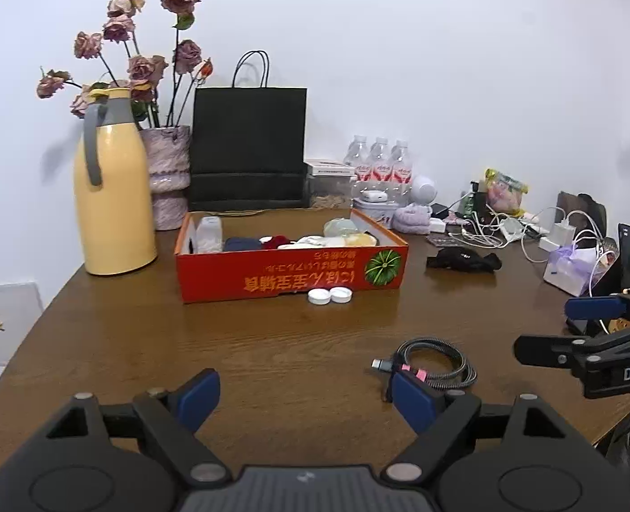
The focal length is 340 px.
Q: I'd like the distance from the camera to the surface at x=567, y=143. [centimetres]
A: 99.3
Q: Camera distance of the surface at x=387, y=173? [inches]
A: 33.6
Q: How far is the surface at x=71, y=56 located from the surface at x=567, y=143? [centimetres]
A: 167.3
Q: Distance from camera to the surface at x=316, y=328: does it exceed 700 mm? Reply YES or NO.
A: NO
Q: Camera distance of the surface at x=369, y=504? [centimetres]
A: 4.6
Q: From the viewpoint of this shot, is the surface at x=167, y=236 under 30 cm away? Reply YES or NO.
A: NO
